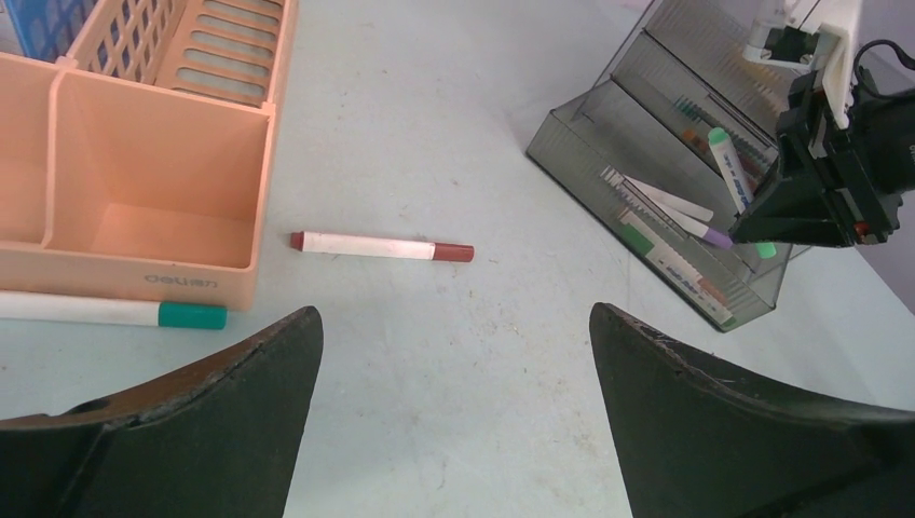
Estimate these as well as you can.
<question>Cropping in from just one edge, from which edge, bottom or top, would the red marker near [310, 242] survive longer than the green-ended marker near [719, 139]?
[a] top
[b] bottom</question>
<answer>[a]</answer>
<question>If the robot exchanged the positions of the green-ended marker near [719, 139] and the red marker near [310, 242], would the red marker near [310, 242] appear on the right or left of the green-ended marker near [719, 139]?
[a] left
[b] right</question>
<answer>[b]</answer>
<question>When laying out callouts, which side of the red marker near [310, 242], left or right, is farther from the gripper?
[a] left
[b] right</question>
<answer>[a]</answer>
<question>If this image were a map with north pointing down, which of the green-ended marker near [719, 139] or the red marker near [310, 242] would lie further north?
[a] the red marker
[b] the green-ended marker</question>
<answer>[a]</answer>
